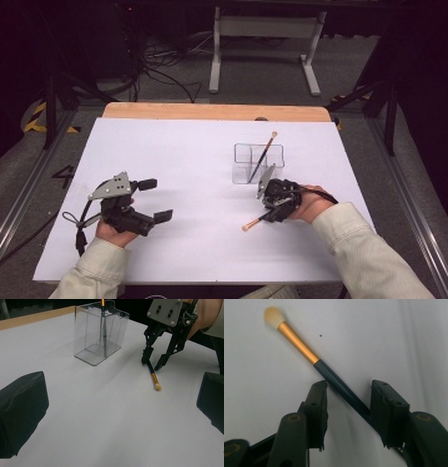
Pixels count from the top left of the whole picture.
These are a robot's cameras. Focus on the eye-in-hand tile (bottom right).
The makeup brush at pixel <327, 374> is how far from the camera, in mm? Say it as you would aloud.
One hundred five millimetres.
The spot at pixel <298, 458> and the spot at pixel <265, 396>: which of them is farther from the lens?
The spot at pixel <265, 396>.
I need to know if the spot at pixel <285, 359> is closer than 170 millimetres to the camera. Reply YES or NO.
YES.
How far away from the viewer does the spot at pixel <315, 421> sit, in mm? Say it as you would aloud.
Sixty-nine millimetres.
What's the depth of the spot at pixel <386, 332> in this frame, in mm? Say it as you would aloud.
One hundred eight millimetres.
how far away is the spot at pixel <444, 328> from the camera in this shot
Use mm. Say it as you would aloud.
One hundred seven millimetres.
